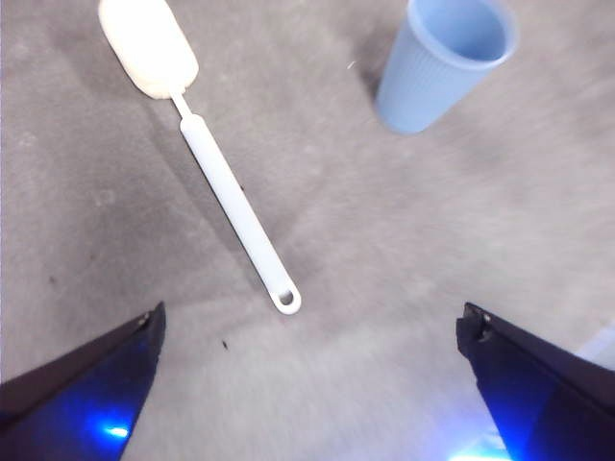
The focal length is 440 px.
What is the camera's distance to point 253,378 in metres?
0.300

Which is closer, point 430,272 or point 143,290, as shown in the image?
point 143,290

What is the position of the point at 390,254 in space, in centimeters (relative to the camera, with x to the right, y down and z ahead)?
(6.2, 1.9, 35.5)

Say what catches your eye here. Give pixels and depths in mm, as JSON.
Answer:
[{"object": "brush", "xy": [232, 187], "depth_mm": 322}, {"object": "cup", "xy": [444, 62], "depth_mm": 304}]

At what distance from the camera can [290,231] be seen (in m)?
0.344

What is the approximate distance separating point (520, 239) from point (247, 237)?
0.240m

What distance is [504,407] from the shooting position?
6.8 cm

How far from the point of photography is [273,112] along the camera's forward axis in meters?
0.380

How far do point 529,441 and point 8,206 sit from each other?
0.351 metres

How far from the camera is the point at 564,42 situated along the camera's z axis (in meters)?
0.492

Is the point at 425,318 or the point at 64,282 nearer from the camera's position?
the point at 64,282

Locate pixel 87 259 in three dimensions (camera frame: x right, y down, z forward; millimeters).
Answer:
(-158, 20, 306)

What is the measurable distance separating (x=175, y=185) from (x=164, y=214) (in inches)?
0.99

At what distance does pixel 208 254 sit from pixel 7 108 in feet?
0.627

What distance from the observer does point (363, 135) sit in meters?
0.391

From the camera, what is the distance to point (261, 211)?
13.58 inches

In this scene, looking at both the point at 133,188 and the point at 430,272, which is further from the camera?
the point at 430,272

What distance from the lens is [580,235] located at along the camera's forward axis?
40.0cm
